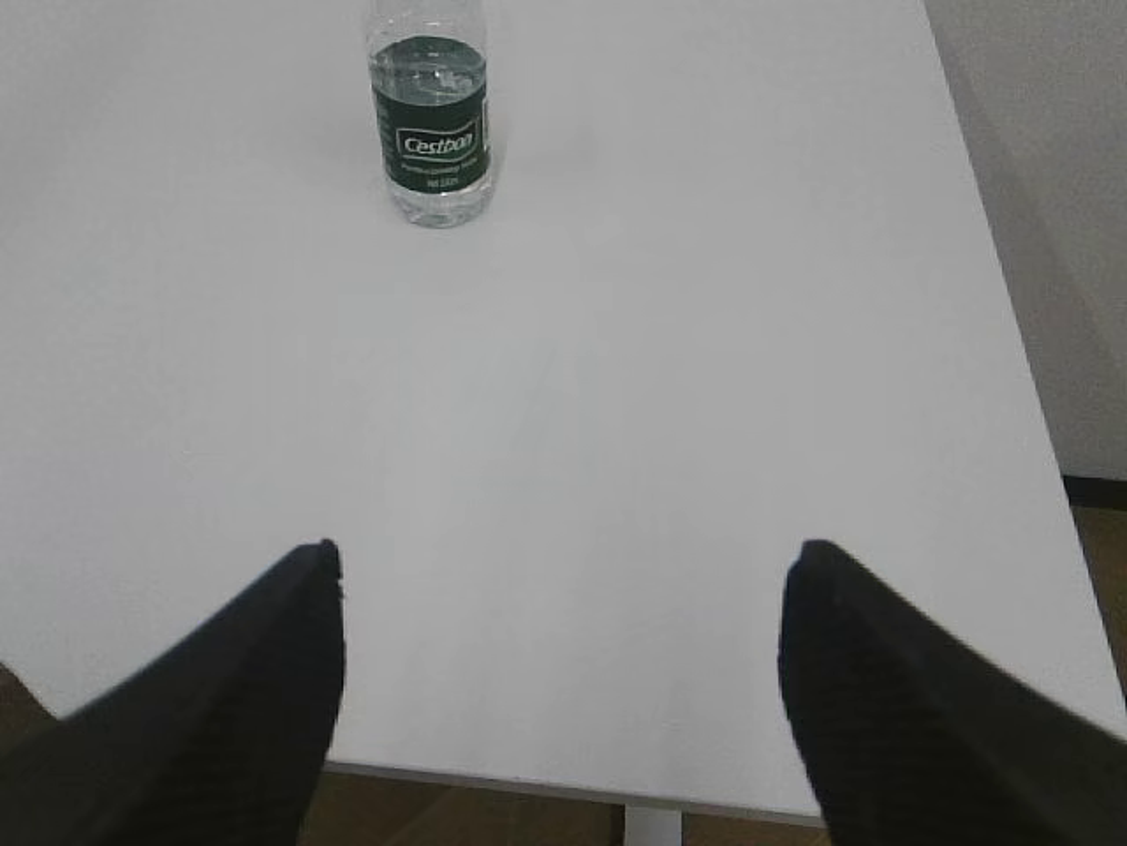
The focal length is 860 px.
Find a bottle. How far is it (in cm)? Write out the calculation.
Position in the image: (428, 127)
Opposite edges: (376, 116), (488, 109)
Size in pixels = sqrt((488 - 376)^2 + (116 - 109)^2) = 112 px
Physical size: about 5.9 cm
Depth = focal length * physical size / size in pixels = 860 * 5.9 / 112 = 45.3 cm
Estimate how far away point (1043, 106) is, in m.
0.805
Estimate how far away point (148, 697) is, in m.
0.079
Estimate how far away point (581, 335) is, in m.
0.456
